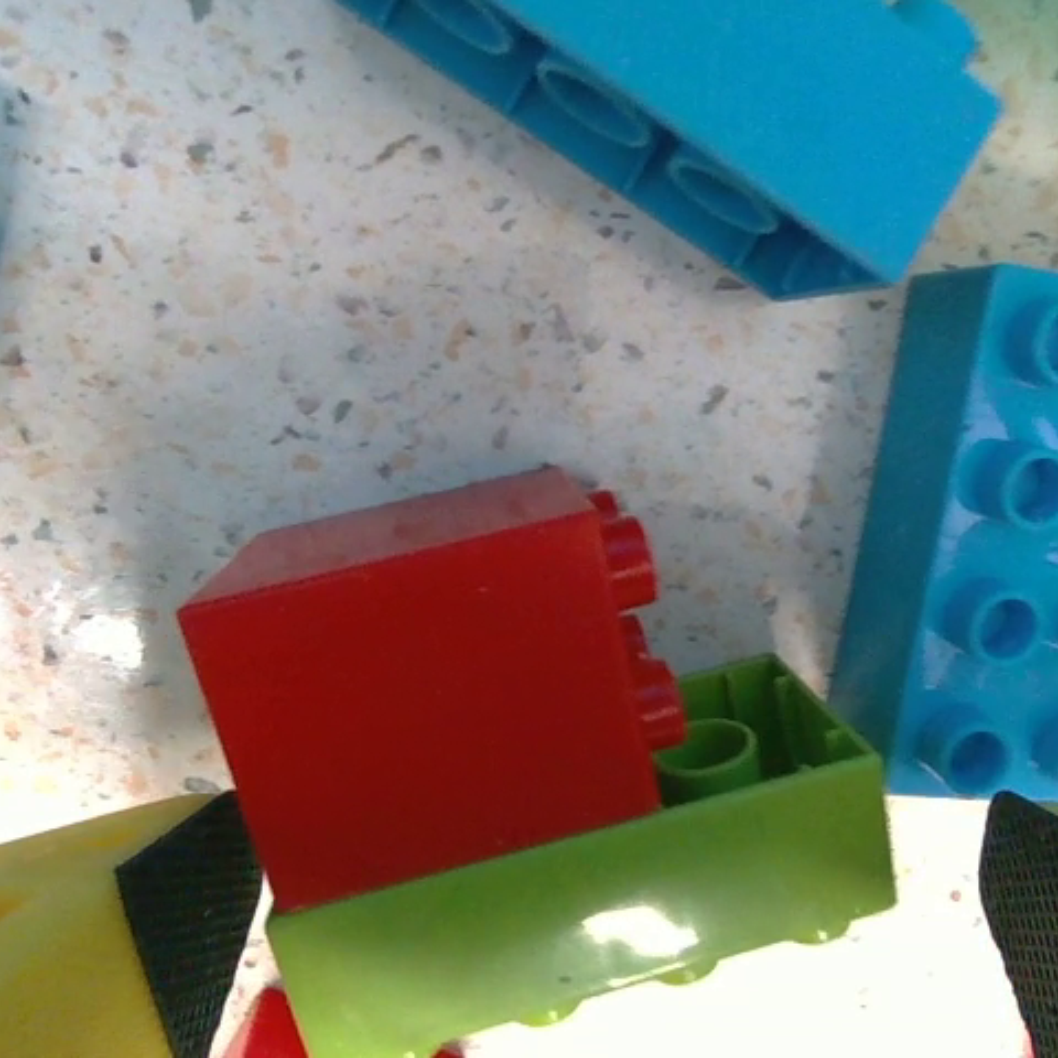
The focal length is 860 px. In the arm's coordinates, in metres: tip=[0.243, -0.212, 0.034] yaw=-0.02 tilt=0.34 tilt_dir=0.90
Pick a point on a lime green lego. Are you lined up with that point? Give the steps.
Lime green lego: pixel (587, 904)
Where the gripper would land: (619, 842)
Error right in the picture ≈ -0.005 m
Error up in the picture ≈ -0.002 m
Picture right, in the arm's axes = (cos(yaw), sin(yaw)) = (cos(-0.02), sin(-0.02)) = (1.000, -0.020)
Picture up, in the arm's axes = (-sin(yaw), cos(yaw)) = (0.020, 1.000)
Move = error right * picture right + error up * picture up = -0.005 * (1.000, -0.020) + (-0.002) * (0.020, 1.000) = (-0.005, -0.002) m
Goal = tip + move = (0.243, -0.212) + (-0.005, -0.002) = (0.238, -0.214) m
Distance to move = sqrt((-0.005)^2 + (-0.002)^2) = 0.005 m
Lined up (within 0.02 m)? 0.005 < 0.02, so yes
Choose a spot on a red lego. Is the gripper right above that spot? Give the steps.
Red lego: pixel (430, 686)
Where the gripper would land: (619, 842)
Error right in the picture ≈ -0.018 m
Error up in the picture ≈ 0.023 m
Picture right, in the arm's axes = (cos(yaw), sin(yaw)) = (cos(-0.02), sin(-0.02)) = (1.000, -0.020)
Picture up, in the arm's axes = (-sin(yaw), cos(yaw)) = (0.020, 1.000)
Move = error right * picture right + error up * picture up = -0.018 * (1.000, -0.020) + 0.023 * (0.020, 1.000) = (-0.018, 0.023) m
Goal = tip + move = (0.243, -0.212) + (-0.018, 0.023) = (0.225, -0.189) m
Distance to move = sqrt((-0.018)^2 + 0.023^2) = 0.029 m
Lined up (within 0.02 m)? 0.029 >= 0.02, so no
